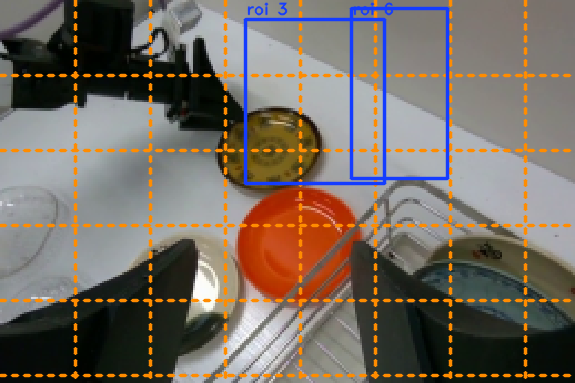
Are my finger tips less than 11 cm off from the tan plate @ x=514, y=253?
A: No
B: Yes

A: No

